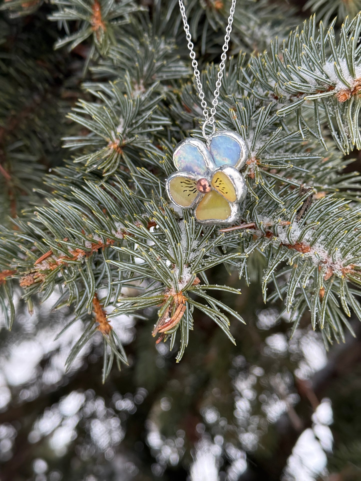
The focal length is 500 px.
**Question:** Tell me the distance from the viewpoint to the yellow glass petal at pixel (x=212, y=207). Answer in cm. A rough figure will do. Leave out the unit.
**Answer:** 17

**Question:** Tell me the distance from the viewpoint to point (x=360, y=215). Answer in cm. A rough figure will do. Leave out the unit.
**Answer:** 16

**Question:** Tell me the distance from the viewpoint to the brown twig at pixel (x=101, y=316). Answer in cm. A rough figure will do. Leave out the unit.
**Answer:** 18

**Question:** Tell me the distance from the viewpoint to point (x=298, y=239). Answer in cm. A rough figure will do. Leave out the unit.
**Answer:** 16

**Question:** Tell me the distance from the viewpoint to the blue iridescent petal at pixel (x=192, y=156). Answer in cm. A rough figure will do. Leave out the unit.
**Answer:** 18

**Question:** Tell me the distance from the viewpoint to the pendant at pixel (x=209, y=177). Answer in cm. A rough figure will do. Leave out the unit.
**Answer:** 18

